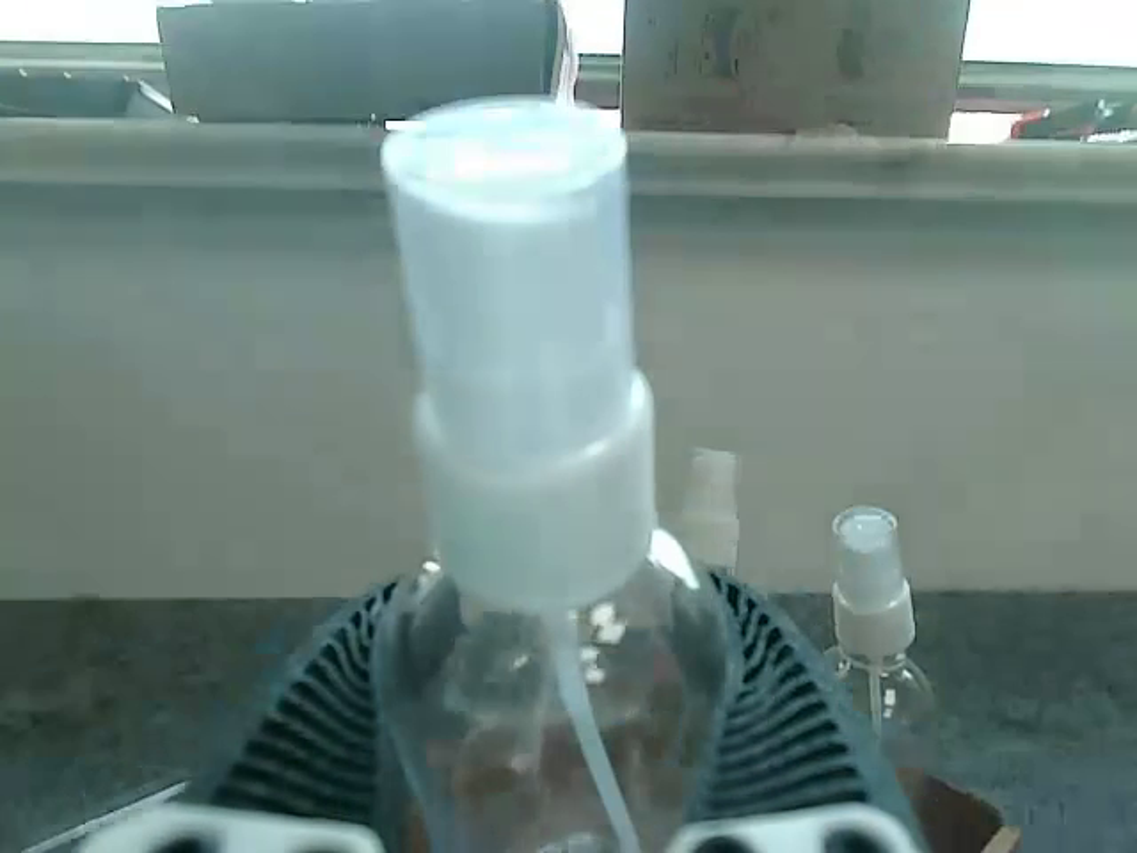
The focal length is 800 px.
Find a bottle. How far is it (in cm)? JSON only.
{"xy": [874, 621], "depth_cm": 23.5}
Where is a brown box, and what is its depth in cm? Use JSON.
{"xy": [739, 66], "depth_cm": 42.9}
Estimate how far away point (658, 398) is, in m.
0.455
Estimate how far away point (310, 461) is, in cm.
45.2
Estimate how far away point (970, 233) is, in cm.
43.1
